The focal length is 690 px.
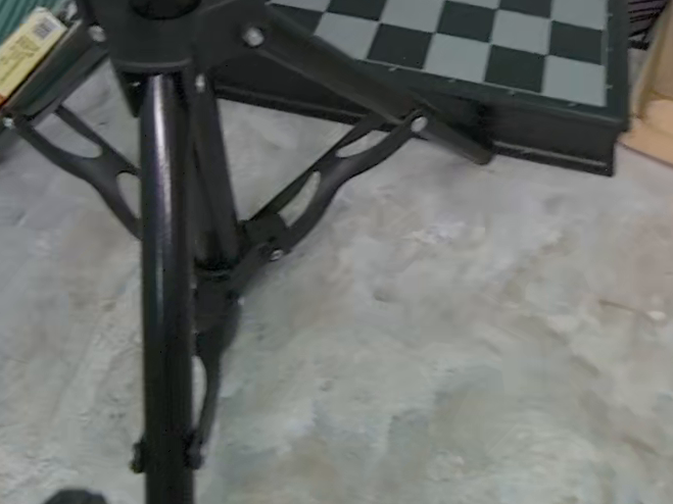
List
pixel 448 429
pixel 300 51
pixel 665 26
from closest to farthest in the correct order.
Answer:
pixel 300 51 → pixel 448 429 → pixel 665 26

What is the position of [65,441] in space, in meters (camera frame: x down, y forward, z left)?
(0.070, 0.321, 0.108)

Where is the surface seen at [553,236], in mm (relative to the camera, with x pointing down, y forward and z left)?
(-8, 366, -119)

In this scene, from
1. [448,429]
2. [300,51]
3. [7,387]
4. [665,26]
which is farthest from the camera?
[665,26]

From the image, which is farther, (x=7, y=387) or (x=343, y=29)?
(x=343, y=29)

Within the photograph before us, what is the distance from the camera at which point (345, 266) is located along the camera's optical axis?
36.1 centimetres

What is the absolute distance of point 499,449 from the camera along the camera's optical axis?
306 mm

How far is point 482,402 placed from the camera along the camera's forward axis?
318mm

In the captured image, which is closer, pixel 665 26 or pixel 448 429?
pixel 448 429

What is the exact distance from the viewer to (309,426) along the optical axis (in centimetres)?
31.7

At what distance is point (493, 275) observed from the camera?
0.353 metres

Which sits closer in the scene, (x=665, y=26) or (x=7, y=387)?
(x=7, y=387)

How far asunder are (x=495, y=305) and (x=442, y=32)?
0.166m

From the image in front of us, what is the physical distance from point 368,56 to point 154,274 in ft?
0.694

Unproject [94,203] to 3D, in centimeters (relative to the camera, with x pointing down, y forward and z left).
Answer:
(-2.8, 39.3, 12.6)

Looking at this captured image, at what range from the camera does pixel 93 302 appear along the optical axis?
1.177ft

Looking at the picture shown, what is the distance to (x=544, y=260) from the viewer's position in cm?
35.7

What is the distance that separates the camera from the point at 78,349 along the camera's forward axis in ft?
1.132

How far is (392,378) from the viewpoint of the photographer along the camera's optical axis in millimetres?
326

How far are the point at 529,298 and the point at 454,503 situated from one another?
10.1 centimetres

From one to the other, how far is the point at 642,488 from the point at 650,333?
0.236 feet

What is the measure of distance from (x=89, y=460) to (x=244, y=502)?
0.067 m

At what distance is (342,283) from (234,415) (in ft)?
0.251
